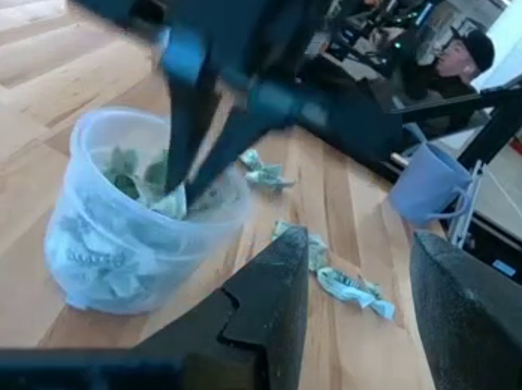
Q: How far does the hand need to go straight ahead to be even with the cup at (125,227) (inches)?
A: 4.9 inches
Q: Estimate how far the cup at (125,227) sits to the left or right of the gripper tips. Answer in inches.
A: Left: 4.3 inches
